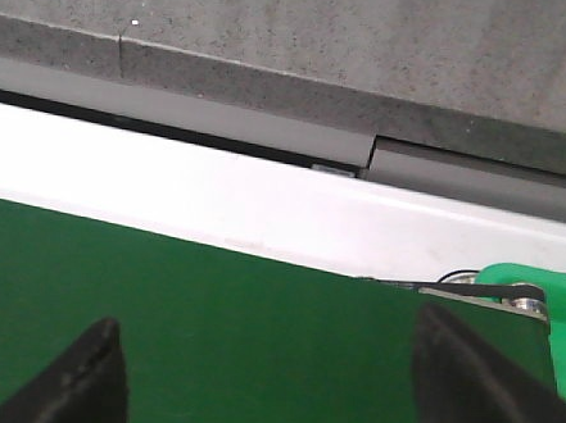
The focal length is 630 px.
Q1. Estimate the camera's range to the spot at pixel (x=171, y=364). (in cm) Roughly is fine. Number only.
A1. 33

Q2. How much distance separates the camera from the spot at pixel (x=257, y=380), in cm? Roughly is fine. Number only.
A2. 33

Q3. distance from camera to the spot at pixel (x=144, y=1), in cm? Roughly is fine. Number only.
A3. 54

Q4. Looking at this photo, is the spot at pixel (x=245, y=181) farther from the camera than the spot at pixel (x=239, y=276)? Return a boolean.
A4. True

